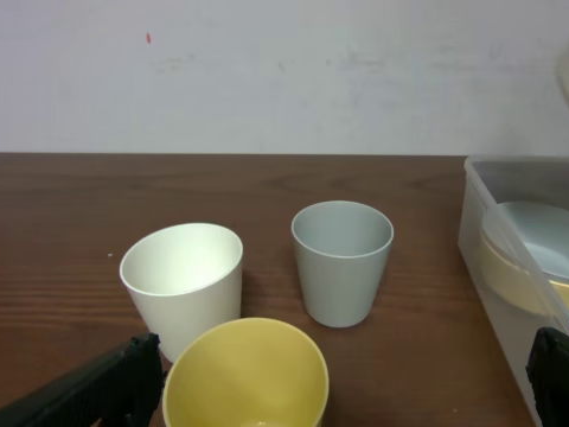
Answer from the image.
(1) Going from the bottom of the image toward the top, which do you get to later: the white cup at (181, 266) or the yellow cup at (247, 378)?
Solution: The white cup.
(2) If a level laser beam moves downward across the image from its top, which of the white cup at (181, 266) or the yellow cup at (247, 378) does it cross first?
Solution: The white cup.
(3) In a sideways sweep starting at the far left edge of the camera view, does the gripper line up with the white cup at (181, 266) before or after its current spot?
Solution: Before.
(4) Could a small leftward step, from the camera's view, help line the gripper up with the yellow cup at (247, 378)?
Solution: Yes.
(5) Suppose the picture is rotated 180 degrees. Which side of the gripper would the white cup at (181, 266) then be on, right or left?
Solution: Right.
